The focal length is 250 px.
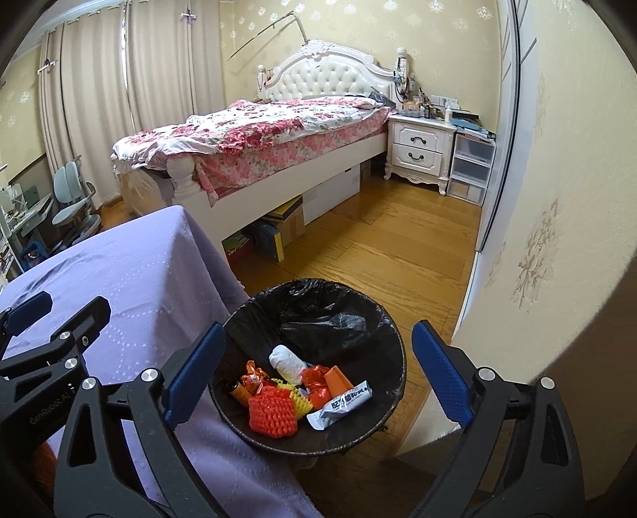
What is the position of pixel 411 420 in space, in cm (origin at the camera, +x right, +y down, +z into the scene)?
(27.7, 49.3, 58.8)

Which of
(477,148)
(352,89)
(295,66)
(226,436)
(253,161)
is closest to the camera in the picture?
(226,436)

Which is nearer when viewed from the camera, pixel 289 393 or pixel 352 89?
pixel 289 393

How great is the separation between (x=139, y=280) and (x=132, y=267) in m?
0.04

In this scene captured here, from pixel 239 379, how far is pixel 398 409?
54.7 centimetres

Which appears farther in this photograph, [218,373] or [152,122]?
[152,122]

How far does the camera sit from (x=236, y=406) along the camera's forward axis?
282mm

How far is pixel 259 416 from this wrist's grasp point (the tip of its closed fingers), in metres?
0.21

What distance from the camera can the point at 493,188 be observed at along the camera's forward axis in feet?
3.74

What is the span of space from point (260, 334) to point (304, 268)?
0.76 m

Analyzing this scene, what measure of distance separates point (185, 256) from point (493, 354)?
1.464ft

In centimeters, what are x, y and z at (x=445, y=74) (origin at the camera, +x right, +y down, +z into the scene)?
(106.6, -155.3, 144.6)

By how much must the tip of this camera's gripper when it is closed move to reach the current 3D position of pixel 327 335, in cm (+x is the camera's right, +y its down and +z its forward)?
(1.1, 8.7, 24.5)

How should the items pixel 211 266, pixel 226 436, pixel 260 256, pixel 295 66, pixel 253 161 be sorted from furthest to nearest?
pixel 295 66, pixel 260 256, pixel 253 161, pixel 211 266, pixel 226 436

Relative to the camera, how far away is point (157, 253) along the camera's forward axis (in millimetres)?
274

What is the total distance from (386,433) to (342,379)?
45.5cm

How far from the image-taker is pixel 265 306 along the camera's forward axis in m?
0.39

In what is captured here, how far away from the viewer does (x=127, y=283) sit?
23.3 cm

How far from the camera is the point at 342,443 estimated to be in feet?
0.69

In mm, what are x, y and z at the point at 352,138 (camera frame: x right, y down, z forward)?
(201, -731, 1375)

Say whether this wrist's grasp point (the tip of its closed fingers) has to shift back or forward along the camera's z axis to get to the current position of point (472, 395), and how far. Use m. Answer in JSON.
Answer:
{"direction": "back", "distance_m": 0.070}

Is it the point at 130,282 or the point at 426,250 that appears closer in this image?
the point at 130,282

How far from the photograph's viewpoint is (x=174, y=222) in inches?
13.19

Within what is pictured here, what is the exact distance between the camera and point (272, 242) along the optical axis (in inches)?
44.28

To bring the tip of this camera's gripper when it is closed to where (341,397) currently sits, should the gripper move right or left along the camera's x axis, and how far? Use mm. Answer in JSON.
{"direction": "right", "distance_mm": 28}

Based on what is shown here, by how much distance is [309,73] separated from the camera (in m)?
2.06

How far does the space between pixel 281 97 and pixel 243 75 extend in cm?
92.0
